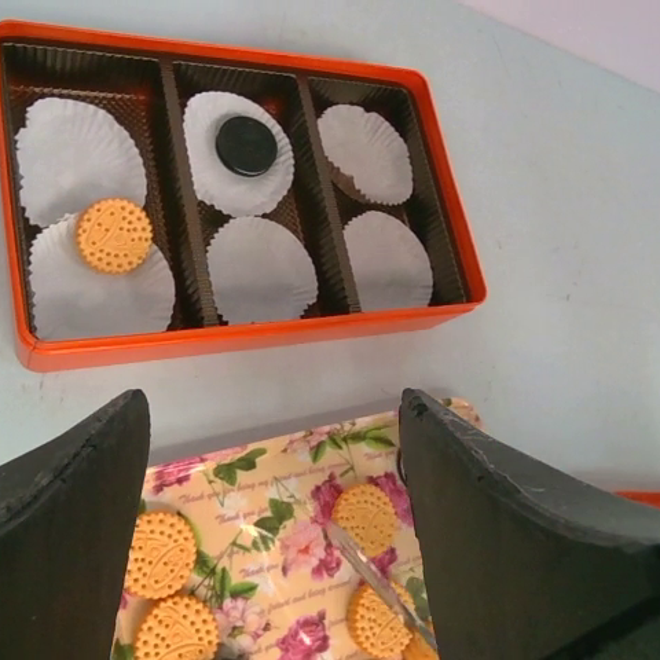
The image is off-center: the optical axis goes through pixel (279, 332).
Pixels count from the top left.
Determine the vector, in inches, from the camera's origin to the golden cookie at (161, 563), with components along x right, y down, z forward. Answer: (-2.6, 5.2, 13.2)
